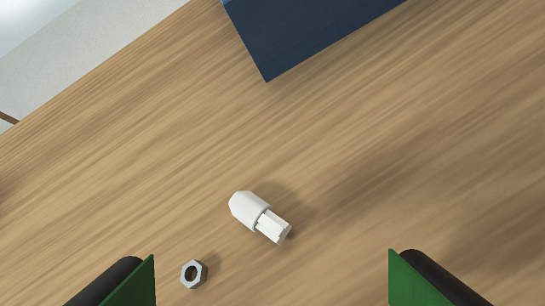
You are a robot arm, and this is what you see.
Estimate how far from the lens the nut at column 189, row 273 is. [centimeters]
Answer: 15.1 cm
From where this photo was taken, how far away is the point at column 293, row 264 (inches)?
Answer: 5.4 in
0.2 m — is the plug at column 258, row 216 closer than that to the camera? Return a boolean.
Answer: True
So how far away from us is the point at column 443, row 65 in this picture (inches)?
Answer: 6.2 in
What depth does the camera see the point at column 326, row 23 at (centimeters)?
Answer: 18.2 cm
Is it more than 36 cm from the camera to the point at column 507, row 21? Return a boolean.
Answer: False
